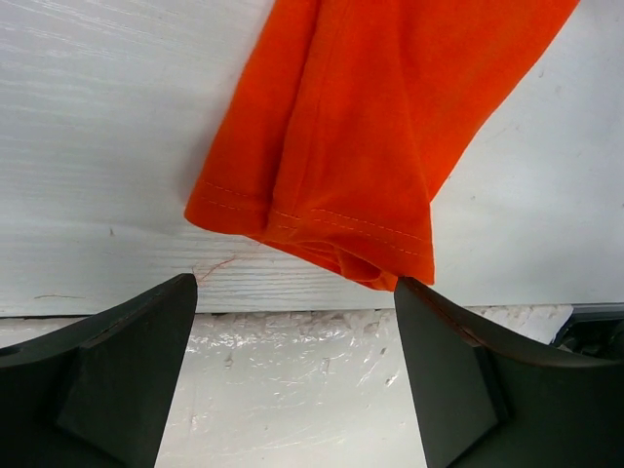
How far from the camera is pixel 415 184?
16.8 centimetres

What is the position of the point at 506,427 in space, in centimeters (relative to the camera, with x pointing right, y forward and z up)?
(3.5, 6.6, -3.3)

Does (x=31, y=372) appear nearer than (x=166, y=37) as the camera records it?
Yes

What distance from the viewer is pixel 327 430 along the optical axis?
0.915 ft

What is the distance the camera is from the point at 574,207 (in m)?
0.255

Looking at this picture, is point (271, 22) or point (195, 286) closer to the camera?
point (271, 22)

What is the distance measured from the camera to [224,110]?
13.9cm

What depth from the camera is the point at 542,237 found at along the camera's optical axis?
259 millimetres

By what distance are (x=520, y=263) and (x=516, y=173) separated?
0.080 metres

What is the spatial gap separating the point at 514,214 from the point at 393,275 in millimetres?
108

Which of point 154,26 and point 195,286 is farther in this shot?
point 195,286

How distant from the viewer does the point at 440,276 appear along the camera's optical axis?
0.238 metres

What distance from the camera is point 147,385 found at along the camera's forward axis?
10.6cm

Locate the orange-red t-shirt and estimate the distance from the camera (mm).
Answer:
(370, 127), 155 mm

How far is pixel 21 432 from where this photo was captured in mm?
63

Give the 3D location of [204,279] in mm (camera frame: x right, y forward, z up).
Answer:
(-47, 174, -18)

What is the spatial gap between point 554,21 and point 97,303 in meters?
0.229

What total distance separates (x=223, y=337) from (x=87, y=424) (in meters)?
0.119
